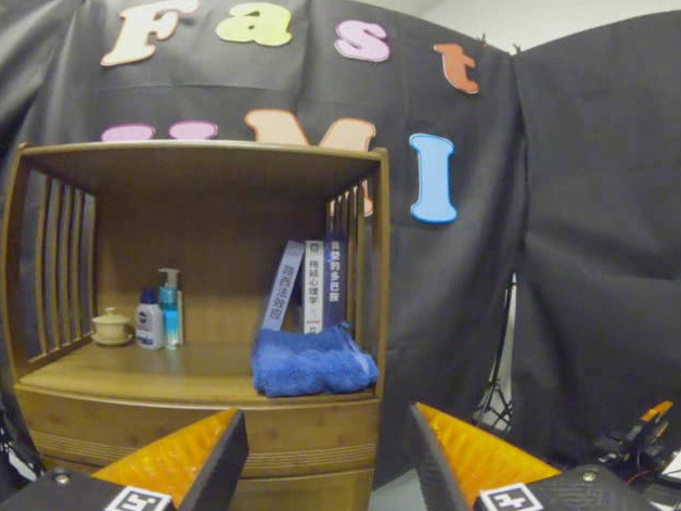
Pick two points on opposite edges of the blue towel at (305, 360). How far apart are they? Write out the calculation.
Physical size ≈ 16.4 cm
Edge pixels: (251, 364), (369, 356)
Size in the image = √((369 − 251)² + (364 − 356)²) = 118 px
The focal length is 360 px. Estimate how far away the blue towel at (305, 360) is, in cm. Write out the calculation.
Distance = focal length × physical size ÷ size in the image = 360 × 16.4 ÷ 118 = 50.0 cm
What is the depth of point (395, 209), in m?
0.949
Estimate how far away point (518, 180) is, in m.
1.058
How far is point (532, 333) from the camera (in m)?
1.062
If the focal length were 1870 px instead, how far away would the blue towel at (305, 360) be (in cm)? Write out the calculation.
Distance = focal length × physical size ÷ size in the image = 1870 × 16.4 ÷ 118 = 259.9 cm
